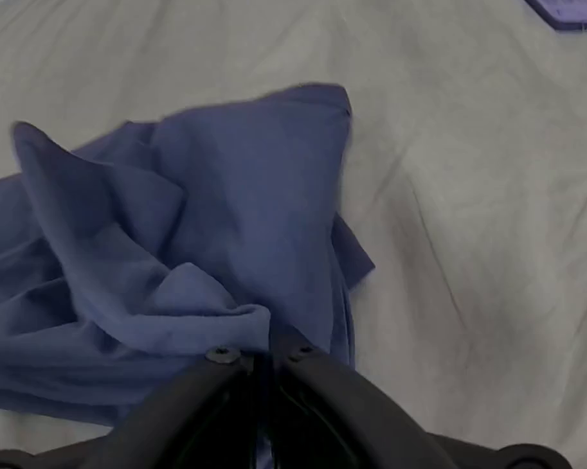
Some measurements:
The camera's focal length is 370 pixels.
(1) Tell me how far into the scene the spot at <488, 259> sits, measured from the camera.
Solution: 153 mm.
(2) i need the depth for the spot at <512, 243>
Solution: 153 mm.
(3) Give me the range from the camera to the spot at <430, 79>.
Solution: 208 mm.
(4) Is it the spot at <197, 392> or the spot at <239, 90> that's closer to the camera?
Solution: The spot at <197, 392>.
